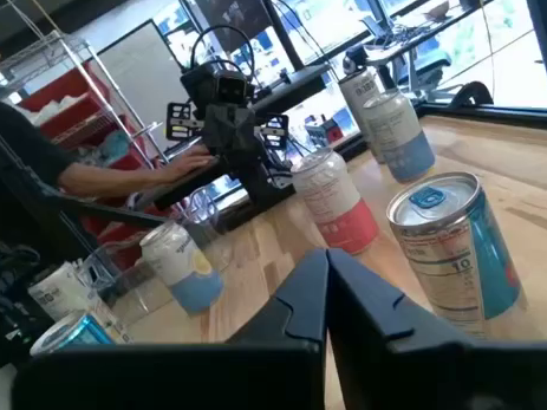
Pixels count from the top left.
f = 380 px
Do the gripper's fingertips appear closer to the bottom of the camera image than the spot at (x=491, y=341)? No.
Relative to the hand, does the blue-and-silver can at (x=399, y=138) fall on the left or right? Right, judging by the image.
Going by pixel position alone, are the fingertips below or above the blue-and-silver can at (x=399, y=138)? In the shot, the fingertips are below the blue-and-silver can at (x=399, y=138).
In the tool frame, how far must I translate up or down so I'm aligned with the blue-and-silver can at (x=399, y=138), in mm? You'd move 52 millimeters down.
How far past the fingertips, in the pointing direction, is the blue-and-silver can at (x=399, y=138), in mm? Approx. 421 millimeters.
